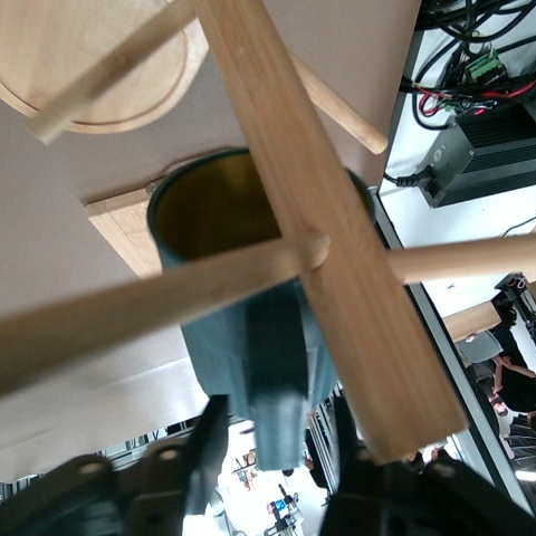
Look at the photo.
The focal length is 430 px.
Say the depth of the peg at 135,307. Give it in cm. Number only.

8.1

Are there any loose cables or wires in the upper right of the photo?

Yes, there is a tangle of wires in the upper right.

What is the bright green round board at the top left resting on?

The round board is pale wood, not green; it's on a brownish-grey surface.

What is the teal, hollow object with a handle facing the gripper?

It looks like a mug or pitcher.

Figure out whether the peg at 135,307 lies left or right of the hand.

left

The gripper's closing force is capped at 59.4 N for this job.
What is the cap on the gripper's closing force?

59.4 N

